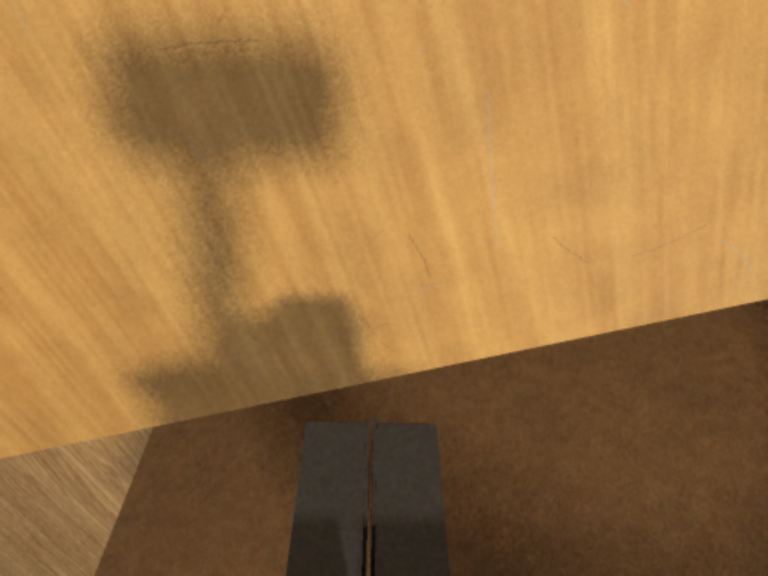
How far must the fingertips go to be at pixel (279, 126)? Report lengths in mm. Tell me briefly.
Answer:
The distance from the fingertips to pixel (279, 126) is 96 millimeters.
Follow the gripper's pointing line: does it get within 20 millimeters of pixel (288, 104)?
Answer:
Nope
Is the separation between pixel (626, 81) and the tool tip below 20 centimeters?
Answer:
Yep
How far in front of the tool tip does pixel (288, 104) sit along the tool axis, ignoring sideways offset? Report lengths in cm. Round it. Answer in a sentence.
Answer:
In the gripper's forward direction, the gap from the tips to pixel (288, 104) measures 9 centimeters.
